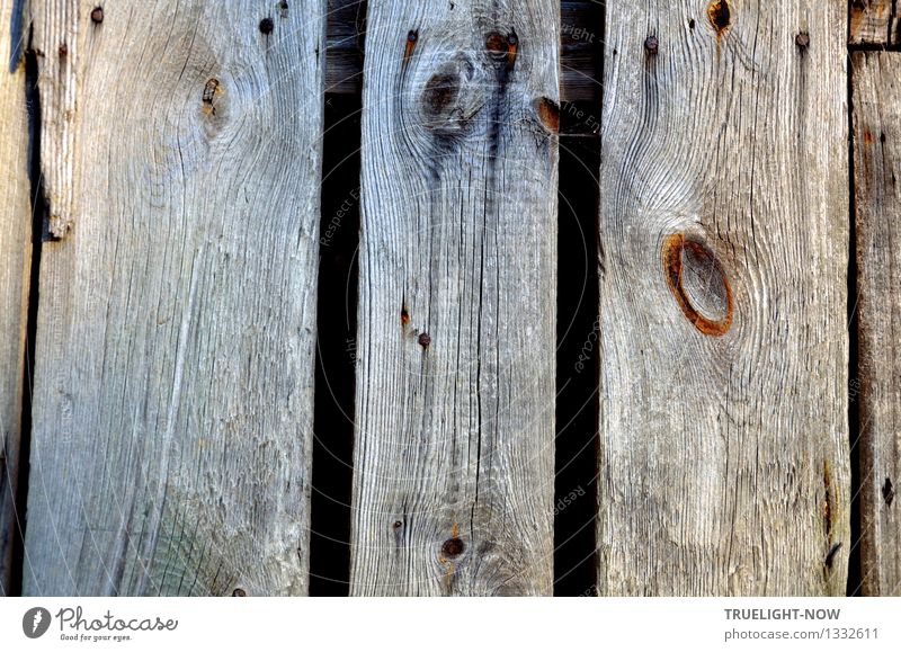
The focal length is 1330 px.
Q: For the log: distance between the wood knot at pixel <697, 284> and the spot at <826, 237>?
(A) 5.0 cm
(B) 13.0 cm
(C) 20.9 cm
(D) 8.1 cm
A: (D) 8.1 cm
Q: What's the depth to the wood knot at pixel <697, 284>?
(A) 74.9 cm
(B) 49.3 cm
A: (A) 74.9 cm
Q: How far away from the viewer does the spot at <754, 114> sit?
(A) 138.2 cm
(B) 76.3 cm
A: (B) 76.3 cm
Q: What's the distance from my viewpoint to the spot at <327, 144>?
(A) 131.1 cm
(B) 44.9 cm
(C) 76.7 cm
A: (C) 76.7 cm
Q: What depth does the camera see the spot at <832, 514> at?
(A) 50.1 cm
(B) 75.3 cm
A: (B) 75.3 cm
